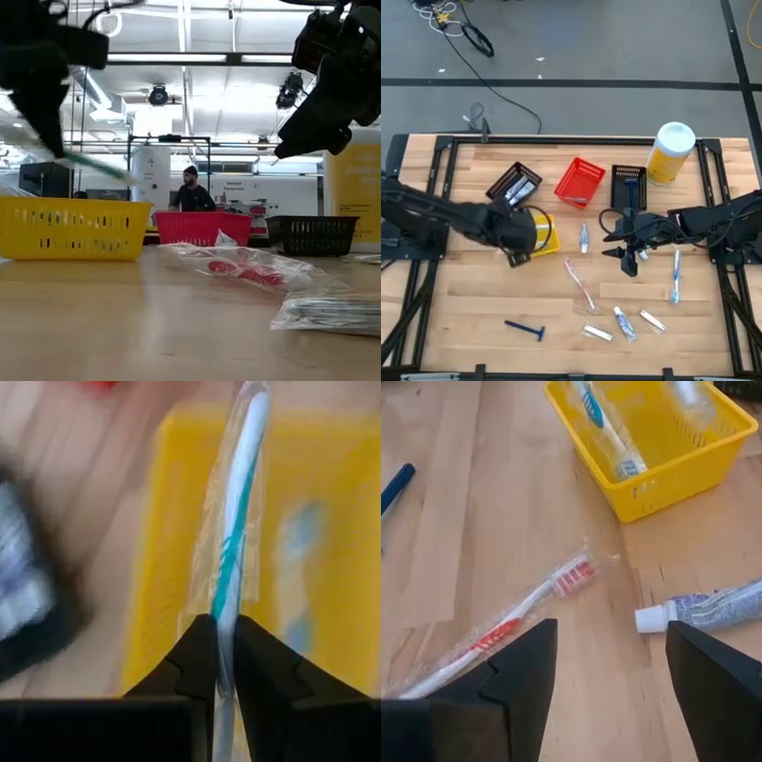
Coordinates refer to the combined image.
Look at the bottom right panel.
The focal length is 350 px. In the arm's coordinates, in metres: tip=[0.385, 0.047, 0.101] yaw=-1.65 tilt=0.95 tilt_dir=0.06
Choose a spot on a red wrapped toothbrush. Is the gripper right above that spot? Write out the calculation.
Red wrapped toothbrush: at (510, 619)
Spot straight below the gripper: (642, 709)
Error right in the image ≈ -0.089 m
Error up in the image ≈ 0.064 m
Image right, in the arm's axes = (cos(yaw), sin(yaw)) = (cos(-1.65), sin(-1.65)) = (-0.079, -0.997)
Image up, in the arm's axes = (-sin(yaw), cos(yaw)) = (0.997, -0.079)
Move = error right × image right + error up × image up = -0.089 × (-0.079, -0.997) + 0.064 × (0.997, -0.079) = (0.071, 0.084) m
Goal = tip + move = (0.385, 0.047) + (0.071, 0.084) = (0.456, 0.131) m
Length of the move = √(0.071² + 0.084²) = 0.110 m
Lined up (within 0.02 m)? 0.110 ≥ 0.02, so no
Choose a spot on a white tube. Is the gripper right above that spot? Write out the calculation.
White tube: at (723, 605)
Spot straight below the gripper: (642, 709)
Error right in the image ≈ 0.054 m
Error up in the image ≈ 0.052 m
Image right, in the arm's axes = (cos(yaw), sin(yaw)) = (cos(-1.65), sin(-1.65)) = (-0.079, -0.997)
Image up, in the arm's axes = (-sin(yaw), cos(yaw)) = (0.997, -0.079)
Move = error right × image right + error up × image up = 0.054 × (-0.079, -0.997) + 0.052 × (0.997, -0.079) = (0.048, -0.058) m
Goal = tip + move = (0.385, 0.047) + (0.048, -0.058) = (0.433, -0.011) m
Length of the move = √(0.048² + (-0.058)²) = 0.075 m
Lined up (within 0.02 m)? 0.075 ≥ 0.02, so no
